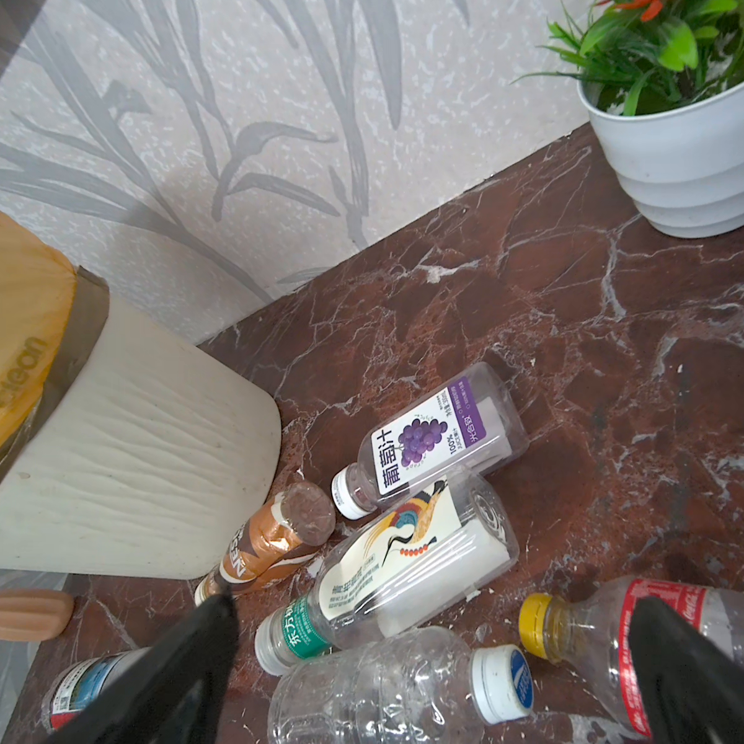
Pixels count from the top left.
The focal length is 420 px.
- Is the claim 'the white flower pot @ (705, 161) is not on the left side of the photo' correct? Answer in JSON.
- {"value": "yes"}
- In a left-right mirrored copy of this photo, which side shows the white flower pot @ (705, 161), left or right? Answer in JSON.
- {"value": "left"}
